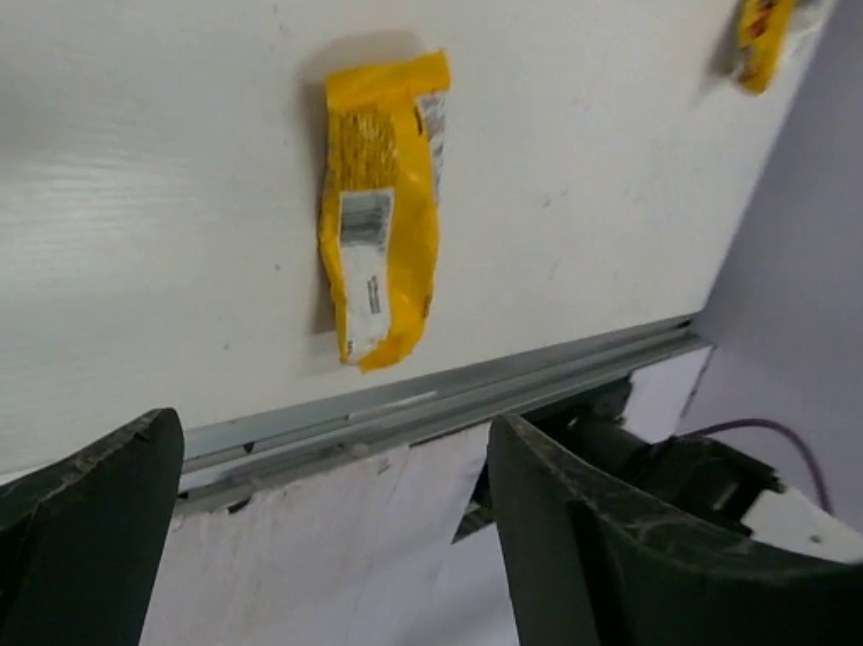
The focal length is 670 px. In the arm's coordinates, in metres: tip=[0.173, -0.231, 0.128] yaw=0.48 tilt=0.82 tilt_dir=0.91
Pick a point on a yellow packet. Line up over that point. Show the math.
Yellow packet: at (385, 156)
Where the gripper would land: (103, 268)
Offset right in the image ~ 0.103 m
Offset up in the image ~ 0.021 m
Image right, in the arm's axes = (cos(yaw), sin(yaw)) = (cos(0.48), sin(0.48)) = (0.887, 0.462)
Image up, in the arm's axes = (-sin(yaw), cos(yaw)) = (-0.462, 0.887)
Move = offset right * image right + offset up * image up = 0.103 * (0.887, 0.462) + 0.021 * (-0.462, 0.887) = (0.082, 0.066) m
Target = tip + move = (0.173, -0.231) + (0.082, 0.066) = (0.255, -0.165) m
Distance to move = sqrt(0.082**2 + 0.066**2) = 0.105 m
Already lined up (within 0.02 m)? 0.105 >= 0.02, so no
